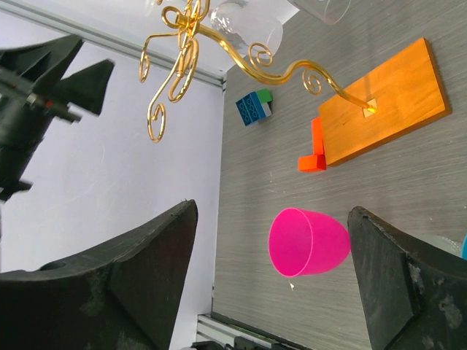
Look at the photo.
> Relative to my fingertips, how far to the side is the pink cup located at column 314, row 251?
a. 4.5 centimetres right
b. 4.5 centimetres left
a
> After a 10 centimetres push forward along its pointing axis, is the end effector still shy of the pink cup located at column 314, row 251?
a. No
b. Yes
a
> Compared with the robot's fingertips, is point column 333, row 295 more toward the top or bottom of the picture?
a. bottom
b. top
a
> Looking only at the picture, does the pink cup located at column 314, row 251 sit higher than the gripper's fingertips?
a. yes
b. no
b
